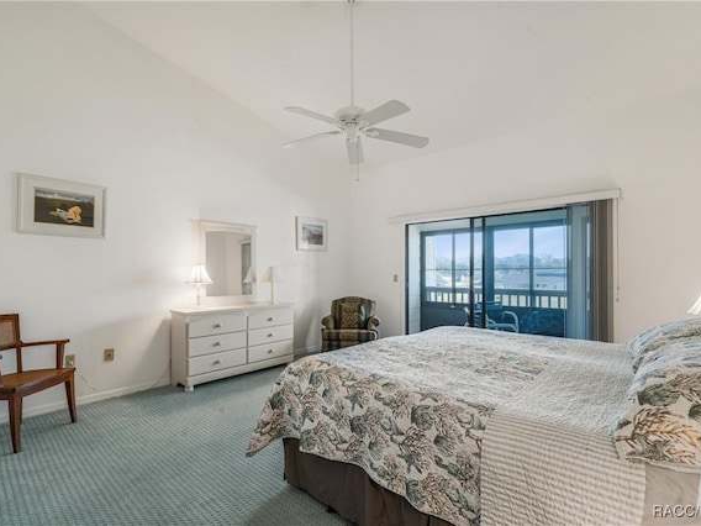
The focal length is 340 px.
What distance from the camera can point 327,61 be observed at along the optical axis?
3323 millimetres

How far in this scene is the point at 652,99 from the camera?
326cm

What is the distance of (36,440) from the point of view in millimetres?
2479

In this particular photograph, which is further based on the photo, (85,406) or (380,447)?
(85,406)

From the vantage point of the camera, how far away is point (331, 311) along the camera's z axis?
16.7 feet

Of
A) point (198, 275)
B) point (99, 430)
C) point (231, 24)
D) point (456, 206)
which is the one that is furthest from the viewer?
point (456, 206)

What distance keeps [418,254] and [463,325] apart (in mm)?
1201

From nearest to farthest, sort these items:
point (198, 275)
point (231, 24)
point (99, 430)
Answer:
point (99, 430), point (231, 24), point (198, 275)

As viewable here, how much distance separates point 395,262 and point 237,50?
3.31 meters

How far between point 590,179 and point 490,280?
155cm

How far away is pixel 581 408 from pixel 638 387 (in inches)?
9.1

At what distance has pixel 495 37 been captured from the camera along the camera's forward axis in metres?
2.76

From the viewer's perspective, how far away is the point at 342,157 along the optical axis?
5304 millimetres

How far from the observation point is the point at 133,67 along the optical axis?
3516 millimetres

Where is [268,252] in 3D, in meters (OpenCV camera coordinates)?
(-1.12, -0.14, 4.68)

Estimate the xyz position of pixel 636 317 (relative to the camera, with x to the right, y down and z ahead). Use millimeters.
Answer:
(2787, 535, 3373)

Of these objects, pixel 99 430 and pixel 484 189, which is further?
pixel 484 189

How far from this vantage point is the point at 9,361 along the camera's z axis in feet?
9.28

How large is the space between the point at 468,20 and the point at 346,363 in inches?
107

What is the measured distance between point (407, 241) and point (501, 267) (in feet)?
4.45

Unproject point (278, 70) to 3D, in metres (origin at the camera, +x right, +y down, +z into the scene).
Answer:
(-0.76, -2.02, 3.61)

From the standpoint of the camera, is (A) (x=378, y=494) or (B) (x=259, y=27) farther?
(B) (x=259, y=27)

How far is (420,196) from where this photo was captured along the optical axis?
4973 millimetres
